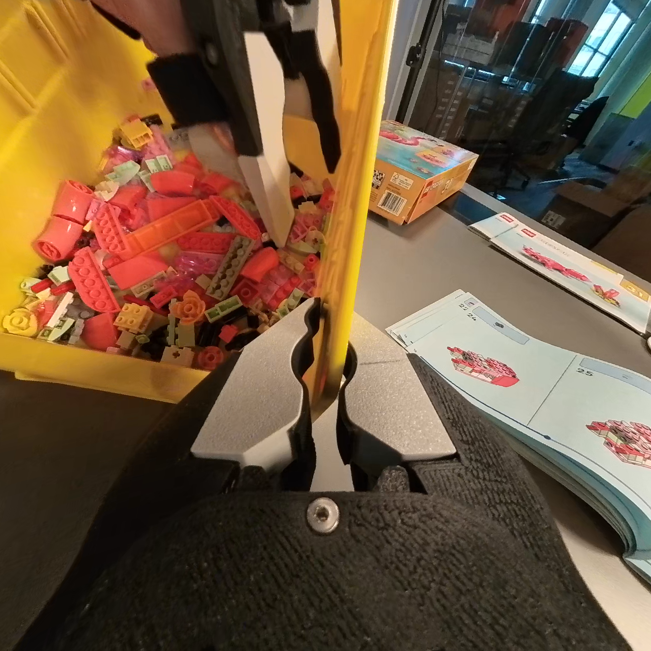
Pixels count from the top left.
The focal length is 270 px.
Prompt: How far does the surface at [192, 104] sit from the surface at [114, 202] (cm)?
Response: ~11.5 centimetres

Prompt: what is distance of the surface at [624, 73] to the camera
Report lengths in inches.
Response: ~142.9 inches

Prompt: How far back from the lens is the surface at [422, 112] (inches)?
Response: ~120.3 inches

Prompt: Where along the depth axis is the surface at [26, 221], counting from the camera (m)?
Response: ~0.169 metres

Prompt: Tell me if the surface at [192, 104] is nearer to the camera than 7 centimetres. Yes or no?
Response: No

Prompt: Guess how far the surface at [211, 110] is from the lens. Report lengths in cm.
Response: ~12.4 centimetres

